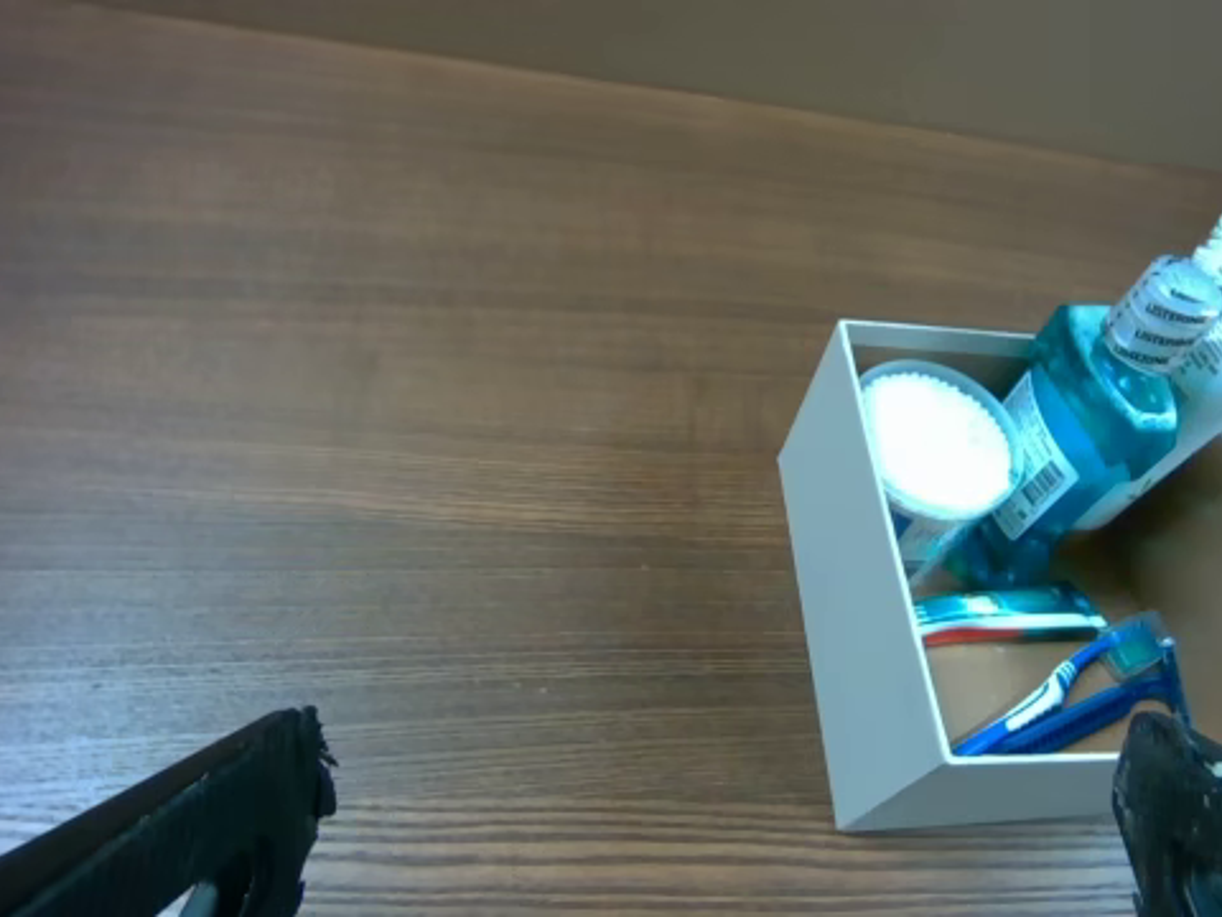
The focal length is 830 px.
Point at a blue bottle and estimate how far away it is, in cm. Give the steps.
Pixel: (1093, 398)
Opposite edges: (1013, 388), (1156, 462)
Span in the image = √((1156 - 1013)² + (462 - 388)²) = 161 px
Physical span ≈ 6.6 cm
Distance from the camera = focal length · physical span / span in the image = 830 · 6.6 / 161 = 34.0 cm
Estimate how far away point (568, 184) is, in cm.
52.2
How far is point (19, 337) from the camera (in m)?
0.381
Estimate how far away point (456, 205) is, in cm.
49.1
